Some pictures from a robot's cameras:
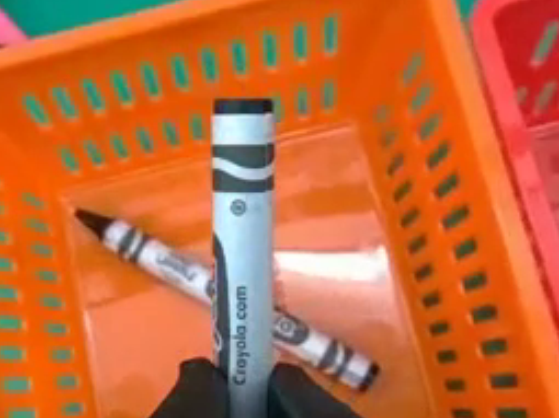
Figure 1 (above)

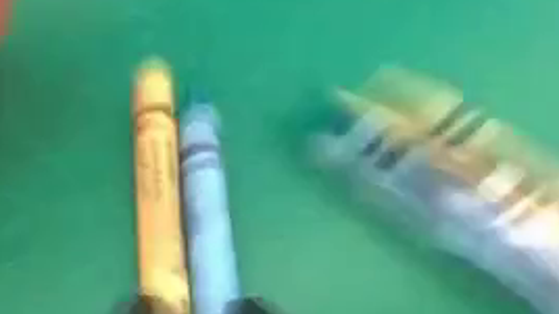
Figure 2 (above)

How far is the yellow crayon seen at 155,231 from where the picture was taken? ~4.3 inches
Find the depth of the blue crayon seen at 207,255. ~4.4 inches
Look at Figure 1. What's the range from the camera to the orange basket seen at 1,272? ~6.2 inches
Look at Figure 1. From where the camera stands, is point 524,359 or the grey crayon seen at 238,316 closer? the grey crayon seen at 238,316
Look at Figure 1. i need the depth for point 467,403 ~6.7 inches
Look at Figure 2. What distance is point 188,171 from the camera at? ~4.6 inches
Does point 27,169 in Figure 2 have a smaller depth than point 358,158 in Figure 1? yes
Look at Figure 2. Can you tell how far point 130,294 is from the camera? ~4.1 inches
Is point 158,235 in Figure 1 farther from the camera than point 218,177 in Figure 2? yes
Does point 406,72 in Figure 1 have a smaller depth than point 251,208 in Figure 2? no
